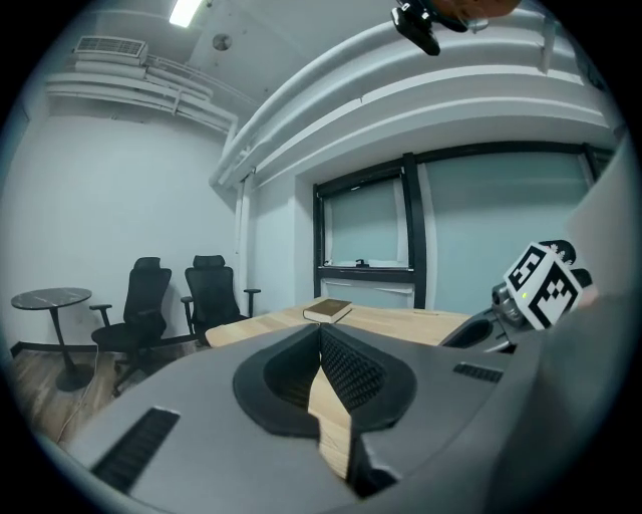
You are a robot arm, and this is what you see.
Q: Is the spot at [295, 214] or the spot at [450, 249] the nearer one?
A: The spot at [450, 249].
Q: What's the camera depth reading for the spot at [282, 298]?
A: 1.40 meters.
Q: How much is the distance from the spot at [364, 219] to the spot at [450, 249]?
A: 0.72 meters.
